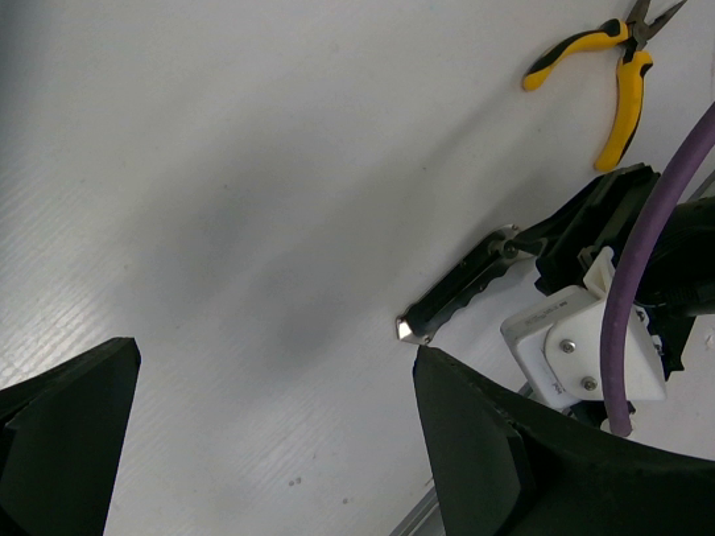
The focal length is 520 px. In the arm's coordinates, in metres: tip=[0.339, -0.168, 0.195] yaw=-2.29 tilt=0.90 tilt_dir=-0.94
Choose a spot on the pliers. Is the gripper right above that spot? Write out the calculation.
Pliers: pixel (628, 34)
Where the gripper would land: (206, 319)
Error right in the picture: about 0.306 m
Error up in the picture: about 0.211 m
Picture right, in the arm's axes = (cos(yaw), sin(yaw)) = (cos(-2.29), sin(-2.29)) = (-0.659, -0.752)
Picture up, in the arm's axes = (-sin(yaw), cos(yaw)) = (0.752, -0.659)
Move = error right * picture right + error up * picture up = 0.306 * (-0.659, -0.752) + 0.211 * (0.752, -0.659) = (-0.043, -0.369) m
New position = tip + move = (0.339, -0.168) + (-0.043, -0.369) = (0.296, -0.537) m
Length of the move = sqrt((-0.043)^2 + (-0.369)^2) = 0.371 m
Lined up (within 0.02 m)? 0.371 >= 0.02, so no
